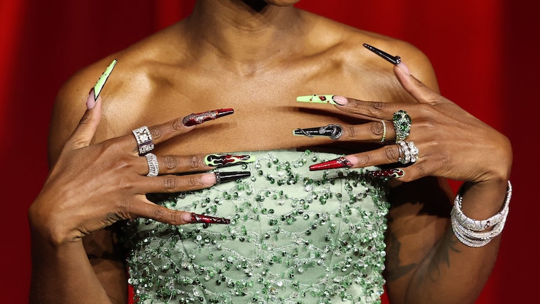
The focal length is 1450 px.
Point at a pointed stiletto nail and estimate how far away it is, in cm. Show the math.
Position in the image: (205, 116)
Edges: (181, 121), (233, 110)
Apparent size = sqrt((233 - 181)^2 + (121 - 110)^2) = 53 px
True size: about 5.5 cm
Depth = focal length * true size / apparent size = 1450 * 5.5 / 53 = 150.5 cm
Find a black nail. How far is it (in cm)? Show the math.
Position in the image: (321, 132)
Edges: (293, 132), (342, 131)
Apparent size = sqrt((342 - 293)^2 + (132 - 131)^2) = 49 px
True size: about 5.0 cm
Depth = focal length * true size / apparent size = 1450 * 5.0 / 49 = 148.0 cm
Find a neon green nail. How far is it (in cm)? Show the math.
Position in the image: (103, 79)
Edges: (95, 99), (115, 59)
Apparent size = sqrt((115 - 95)^2 + (99 - 59)^2) = 45 px
True size: about 4.6 cm
Depth = focal length * true size / apparent size = 1450 * 4.6 / 45 = 148.2 cm
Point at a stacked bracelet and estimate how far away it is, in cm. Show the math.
Position in the image: (476, 226)
Edges: (453, 232), (507, 213)
Apparent size = sqrt((507 - 453)^2 + (232 - 213)^2) = 57 px
True size: about 6.2 cm
Depth = focal length * true size / apparent size = 1450 * 6.2 / 57 = 157.7 cm
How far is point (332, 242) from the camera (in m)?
1.590
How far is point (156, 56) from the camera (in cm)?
165.4
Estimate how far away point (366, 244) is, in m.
1.609
